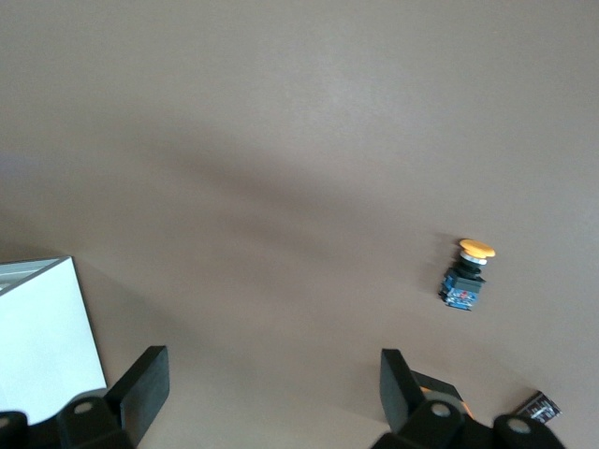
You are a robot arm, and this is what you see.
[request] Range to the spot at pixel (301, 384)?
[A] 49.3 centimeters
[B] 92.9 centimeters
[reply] A
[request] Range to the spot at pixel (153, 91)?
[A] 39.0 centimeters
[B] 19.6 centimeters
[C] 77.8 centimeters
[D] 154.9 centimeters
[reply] A
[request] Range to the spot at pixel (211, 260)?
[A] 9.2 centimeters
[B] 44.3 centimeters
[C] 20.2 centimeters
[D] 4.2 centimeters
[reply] B
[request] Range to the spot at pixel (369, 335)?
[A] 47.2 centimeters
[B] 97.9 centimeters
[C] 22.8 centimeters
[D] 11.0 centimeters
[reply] A
